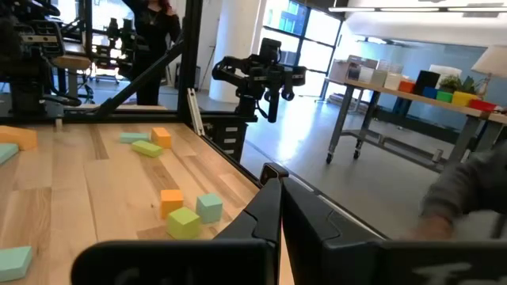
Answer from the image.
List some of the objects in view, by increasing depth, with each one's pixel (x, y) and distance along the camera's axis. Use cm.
green block: [182, 223]; 32.5 cm
orange block: [171, 200]; 36.4 cm
green block: [209, 207]; 37.0 cm
teal block: [7, 150]; 42.3 cm
orange block: [25, 138]; 47.3 cm
green block: [143, 147]; 54.3 cm
green block: [125, 138]; 57.8 cm
orange block: [161, 137]; 58.3 cm
red bin: [478, 104]; 192.3 cm
yellow bin: [459, 98]; 199.9 cm
green block: [441, 96]; 212.7 cm
potted plant: [451, 84]; 220.1 cm

